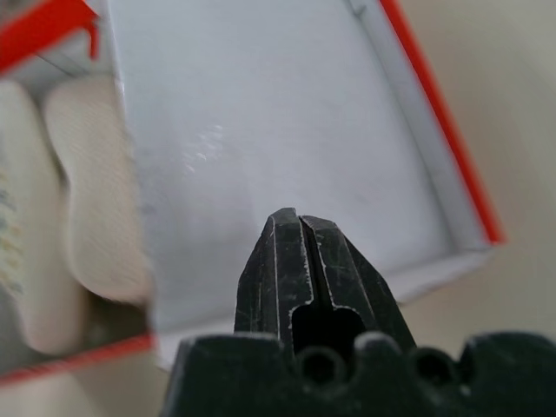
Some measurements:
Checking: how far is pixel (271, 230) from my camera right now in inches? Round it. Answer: 3in
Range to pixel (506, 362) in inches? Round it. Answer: 2in
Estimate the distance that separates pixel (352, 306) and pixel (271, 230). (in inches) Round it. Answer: 1in
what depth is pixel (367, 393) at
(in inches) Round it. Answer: 2in
